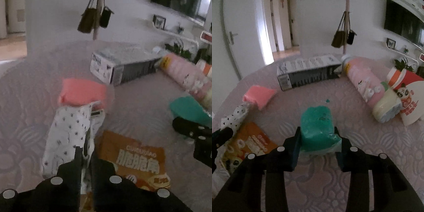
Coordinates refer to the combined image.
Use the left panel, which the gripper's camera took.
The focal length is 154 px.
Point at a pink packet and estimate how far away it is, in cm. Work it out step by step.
Pixel: (83, 92)
Opposite edges: (61, 90), (107, 95)
Size in the image = sqrt((107 - 61)^2 + (95 - 90)^2) = 46 px
Real size: about 5.7 cm
Distance from the camera = focal length * real size / size in the image = 154 * 5.7 / 46 = 19.1 cm
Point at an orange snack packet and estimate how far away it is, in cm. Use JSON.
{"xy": [137, 162], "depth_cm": 14.2}
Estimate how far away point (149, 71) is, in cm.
26.4
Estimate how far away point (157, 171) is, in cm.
13.5
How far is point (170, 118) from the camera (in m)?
0.195
